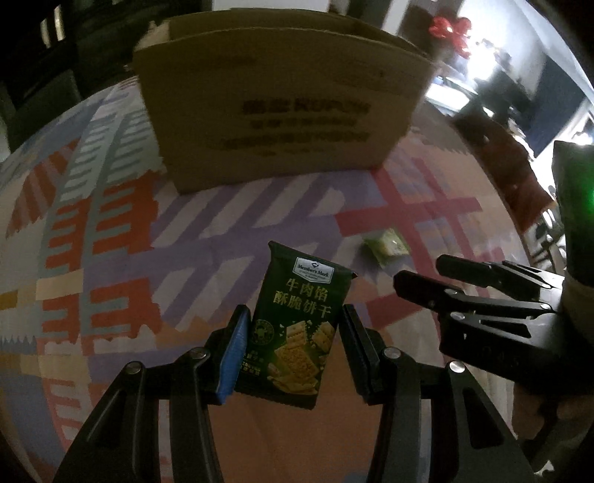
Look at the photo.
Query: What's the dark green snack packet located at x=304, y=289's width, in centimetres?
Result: 4.3 cm
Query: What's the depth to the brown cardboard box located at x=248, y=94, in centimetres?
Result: 12.4 cm
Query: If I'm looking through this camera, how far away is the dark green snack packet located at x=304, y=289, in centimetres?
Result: 11.6 cm
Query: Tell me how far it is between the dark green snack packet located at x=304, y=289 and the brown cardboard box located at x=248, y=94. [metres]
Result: 0.130 m
